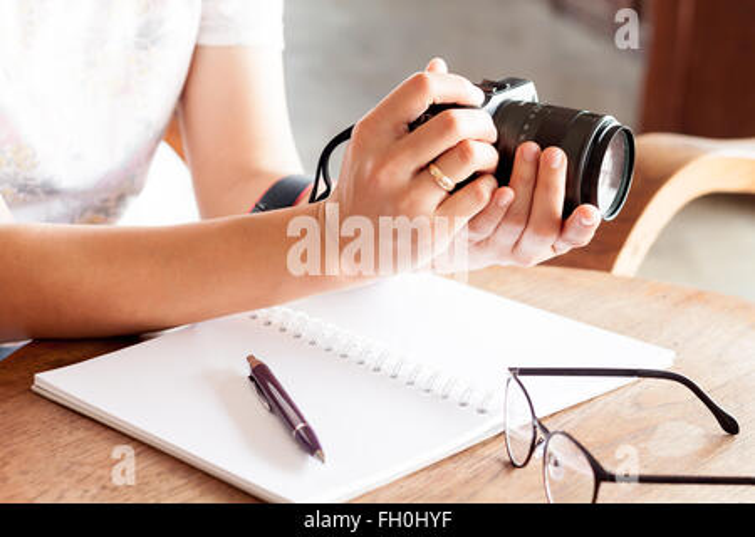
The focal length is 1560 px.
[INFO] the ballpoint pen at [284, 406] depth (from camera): 79.9 cm
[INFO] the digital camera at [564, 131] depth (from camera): 85.1 cm
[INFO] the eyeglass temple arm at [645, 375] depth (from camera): 80.6 cm
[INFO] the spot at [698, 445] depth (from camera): 79.7 cm
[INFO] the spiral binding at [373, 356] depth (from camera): 86.3 cm
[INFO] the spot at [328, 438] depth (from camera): 78.0 cm
